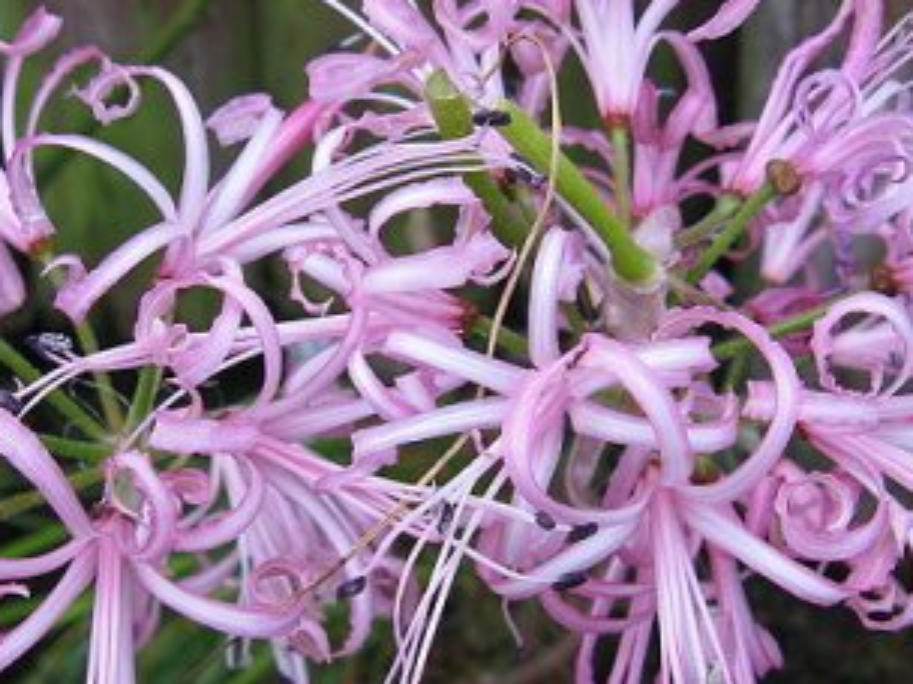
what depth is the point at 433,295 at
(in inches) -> Estimated at 24.6 inches.
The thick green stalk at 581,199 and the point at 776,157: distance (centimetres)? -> My estimate is 6.5 centimetres.
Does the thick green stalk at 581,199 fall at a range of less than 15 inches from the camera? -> No.
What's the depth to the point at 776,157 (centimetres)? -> It's roughly 65.3 centimetres from the lens.
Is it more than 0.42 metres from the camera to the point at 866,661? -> Yes.
